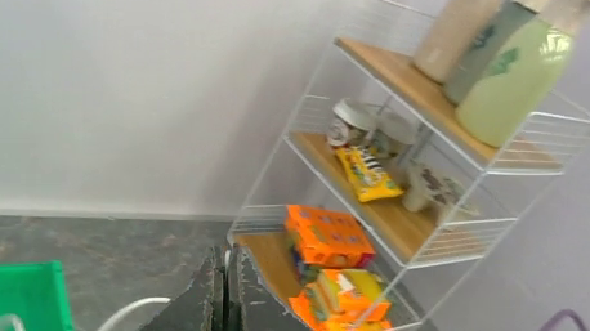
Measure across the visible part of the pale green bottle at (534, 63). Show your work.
Actual size: about 6.9 cm
Edges: (505, 43), (557, 80)
Size in pixels = sqrt((557 - 505)^2 + (80 - 43)^2) = 64 px
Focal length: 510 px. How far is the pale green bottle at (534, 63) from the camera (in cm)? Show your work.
Depth = focal length * actual size / size in pixels = 510 * 6.9 / 64 = 55.0 cm
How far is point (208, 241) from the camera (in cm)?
91.9
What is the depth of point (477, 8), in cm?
69.1
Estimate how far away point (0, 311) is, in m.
0.650
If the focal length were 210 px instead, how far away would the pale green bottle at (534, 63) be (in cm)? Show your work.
Depth = focal length * actual size / size in pixels = 210 * 6.9 / 64 = 22.6 cm
